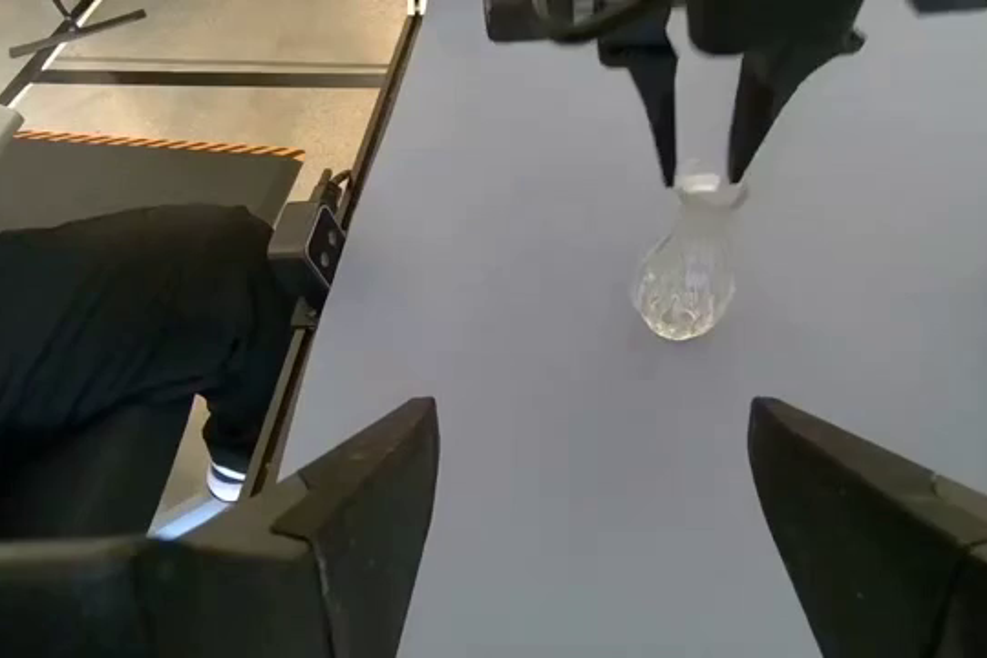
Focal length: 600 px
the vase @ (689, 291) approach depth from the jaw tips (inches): 10
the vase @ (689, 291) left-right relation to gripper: right
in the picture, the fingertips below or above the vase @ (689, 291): below
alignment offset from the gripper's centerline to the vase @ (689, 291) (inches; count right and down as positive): (3, 2)
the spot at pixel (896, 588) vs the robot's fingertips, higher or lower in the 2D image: lower
